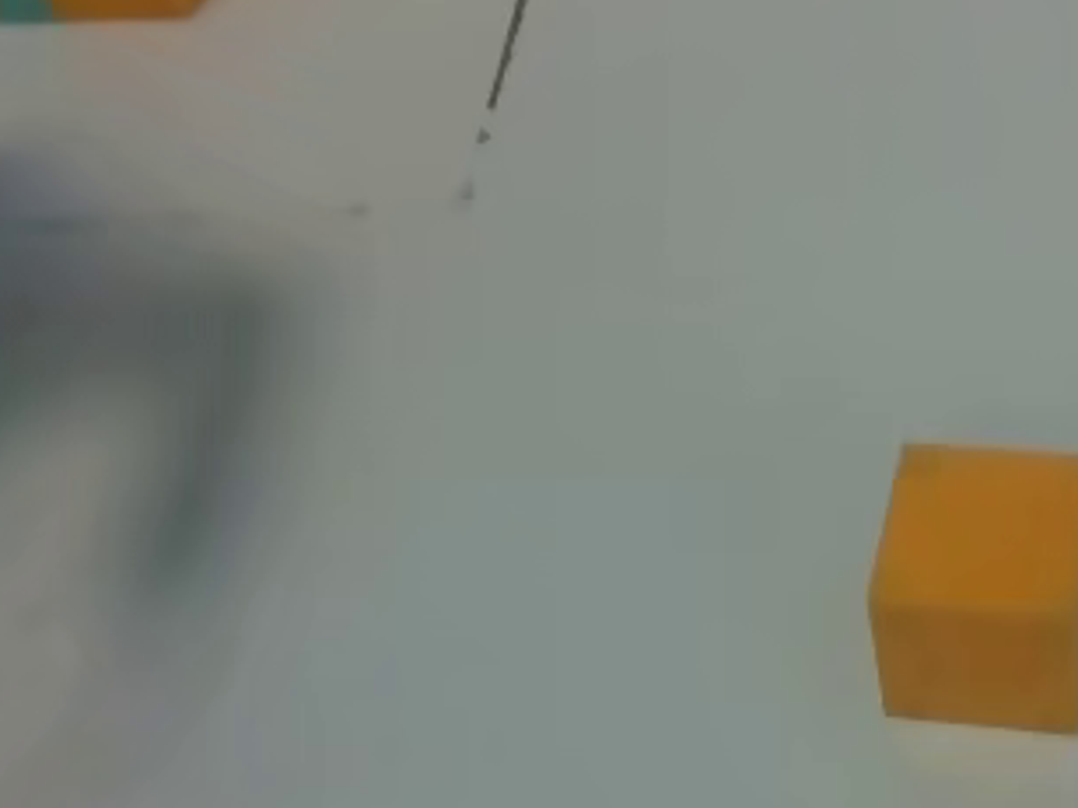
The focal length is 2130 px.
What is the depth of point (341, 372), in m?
0.504
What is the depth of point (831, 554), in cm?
45.5
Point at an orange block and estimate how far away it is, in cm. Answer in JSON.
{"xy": [985, 568], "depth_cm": 39.6}
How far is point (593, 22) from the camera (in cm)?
57.9
